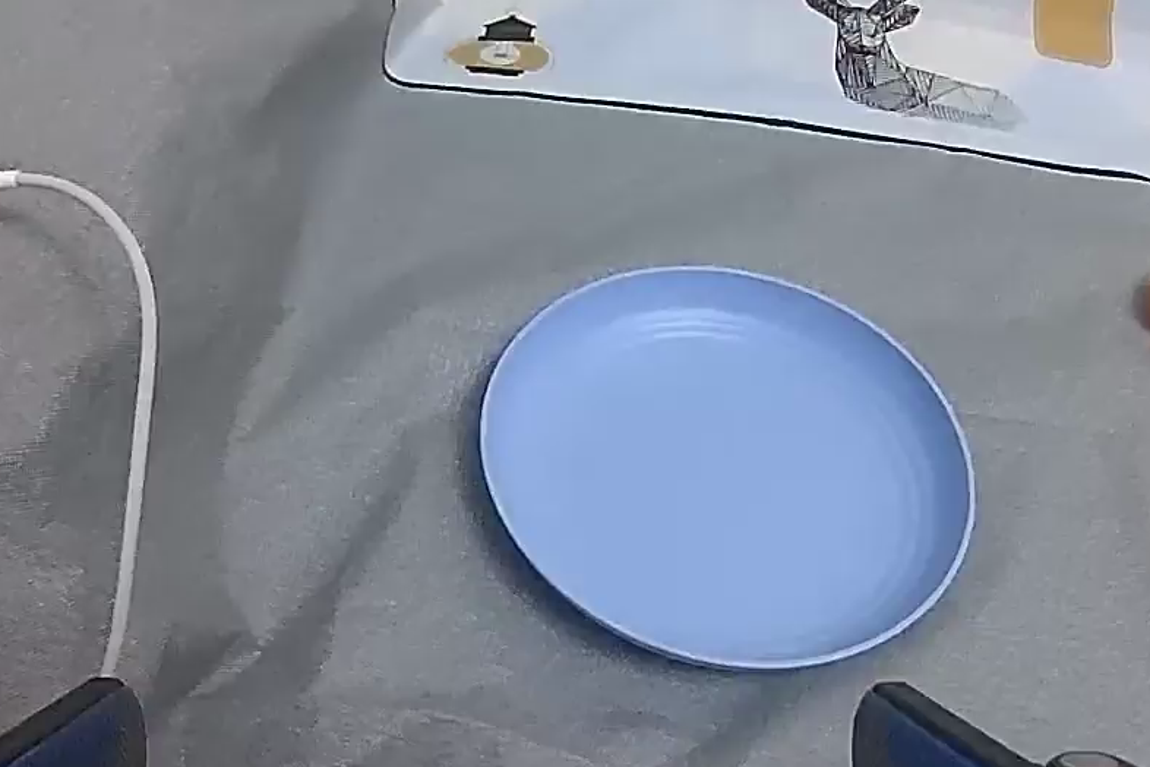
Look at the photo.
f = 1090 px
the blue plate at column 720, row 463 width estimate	7.9 inches
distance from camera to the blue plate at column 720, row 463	17.2 inches
